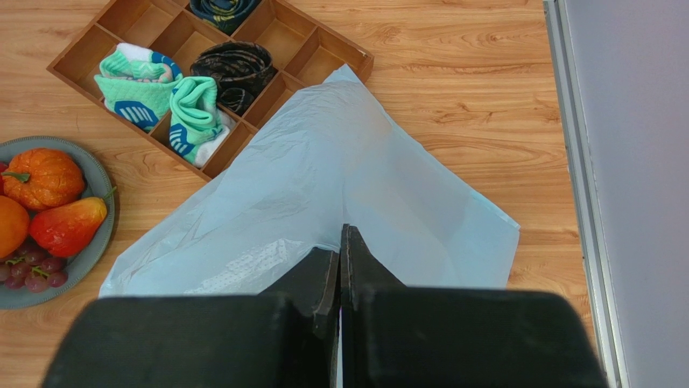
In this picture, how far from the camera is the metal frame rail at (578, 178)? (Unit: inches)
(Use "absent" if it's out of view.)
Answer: 19.7
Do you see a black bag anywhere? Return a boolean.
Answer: False
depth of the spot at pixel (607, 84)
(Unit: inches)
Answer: 19.5
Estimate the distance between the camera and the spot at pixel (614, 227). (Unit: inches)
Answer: 19.2
